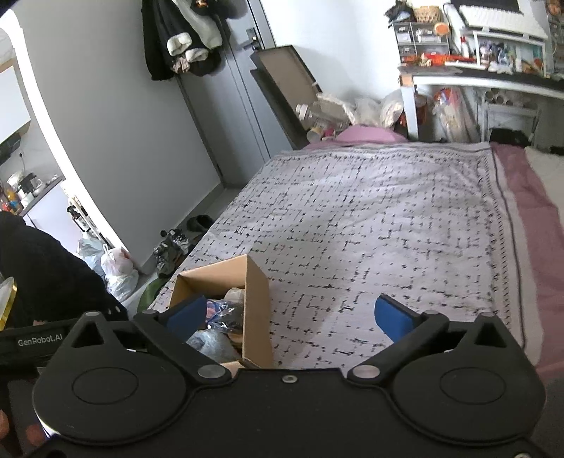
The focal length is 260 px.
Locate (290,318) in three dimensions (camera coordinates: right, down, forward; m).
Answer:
(0.001, 0.142, 0.420)

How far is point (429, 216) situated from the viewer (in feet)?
1.54

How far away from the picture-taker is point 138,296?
127.3 centimetres

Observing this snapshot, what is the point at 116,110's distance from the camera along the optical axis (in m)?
1.10

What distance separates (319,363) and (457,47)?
1.17 metres

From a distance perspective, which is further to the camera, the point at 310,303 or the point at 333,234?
the point at 333,234

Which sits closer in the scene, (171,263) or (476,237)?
(476,237)

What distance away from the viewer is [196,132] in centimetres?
166.3

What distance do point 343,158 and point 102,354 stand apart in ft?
2.58

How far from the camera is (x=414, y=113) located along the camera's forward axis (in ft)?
2.50

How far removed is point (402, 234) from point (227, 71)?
1377 millimetres

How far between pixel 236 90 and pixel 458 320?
1534 mm

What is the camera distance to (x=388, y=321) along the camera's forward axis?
10.9cm

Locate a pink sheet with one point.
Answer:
[522,197]

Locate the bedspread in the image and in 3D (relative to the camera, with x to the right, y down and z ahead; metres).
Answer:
[370, 218], at (0.165, -0.027, 0.519)

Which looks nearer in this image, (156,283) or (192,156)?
(156,283)

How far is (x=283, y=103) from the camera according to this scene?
3.142 feet

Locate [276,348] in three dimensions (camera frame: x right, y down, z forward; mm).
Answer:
(-21, 182, 383)

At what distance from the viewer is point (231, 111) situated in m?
1.48
